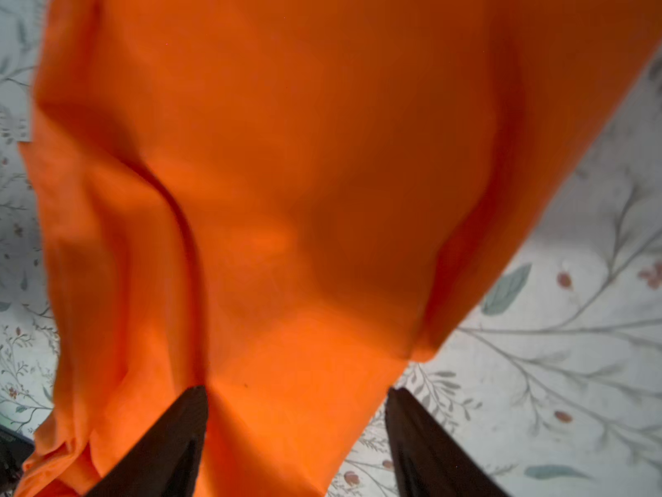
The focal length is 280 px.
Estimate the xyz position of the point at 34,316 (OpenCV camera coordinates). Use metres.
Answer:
(-0.324, 0.070, 0.269)

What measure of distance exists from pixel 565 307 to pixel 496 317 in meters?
0.031

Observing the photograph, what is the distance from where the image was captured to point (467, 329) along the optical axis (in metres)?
0.173

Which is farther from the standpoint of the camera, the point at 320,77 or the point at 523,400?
the point at 523,400

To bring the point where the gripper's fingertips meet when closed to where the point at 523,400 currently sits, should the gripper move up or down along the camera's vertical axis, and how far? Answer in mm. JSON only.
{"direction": "down", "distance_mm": 32}

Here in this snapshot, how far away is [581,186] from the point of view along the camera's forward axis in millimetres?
148

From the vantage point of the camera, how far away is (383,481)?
209 mm

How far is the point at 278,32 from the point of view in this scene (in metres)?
0.128

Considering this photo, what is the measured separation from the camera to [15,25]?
7.91 inches

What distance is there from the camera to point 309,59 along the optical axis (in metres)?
0.129

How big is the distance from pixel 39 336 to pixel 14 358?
0.228 ft

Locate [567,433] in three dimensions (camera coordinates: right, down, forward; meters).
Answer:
(0.129, 0.095, 0.172)

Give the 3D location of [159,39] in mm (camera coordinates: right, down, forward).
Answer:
(-91, -102, 135)

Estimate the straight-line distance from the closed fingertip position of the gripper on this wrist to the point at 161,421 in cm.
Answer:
4.4

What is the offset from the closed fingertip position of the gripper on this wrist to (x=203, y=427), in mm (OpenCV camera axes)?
(-33, 7, -5)

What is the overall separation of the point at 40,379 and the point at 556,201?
498 mm

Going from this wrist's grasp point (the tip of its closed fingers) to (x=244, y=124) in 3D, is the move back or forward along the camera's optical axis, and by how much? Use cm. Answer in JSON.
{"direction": "forward", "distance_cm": 4.2}

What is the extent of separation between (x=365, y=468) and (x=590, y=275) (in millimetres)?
181

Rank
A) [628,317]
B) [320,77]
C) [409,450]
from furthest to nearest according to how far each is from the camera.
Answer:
[628,317], [320,77], [409,450]

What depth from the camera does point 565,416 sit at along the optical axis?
17.0cm

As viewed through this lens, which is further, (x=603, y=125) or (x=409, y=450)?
(x=603, y=125)

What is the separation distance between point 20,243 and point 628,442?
49.4 cm

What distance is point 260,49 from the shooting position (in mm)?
130

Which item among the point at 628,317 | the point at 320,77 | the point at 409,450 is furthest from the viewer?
the point at 628,317

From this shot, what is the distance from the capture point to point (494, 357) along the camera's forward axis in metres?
0.173

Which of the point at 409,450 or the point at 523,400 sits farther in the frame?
the point at 523,400

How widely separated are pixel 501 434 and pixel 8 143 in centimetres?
45.6
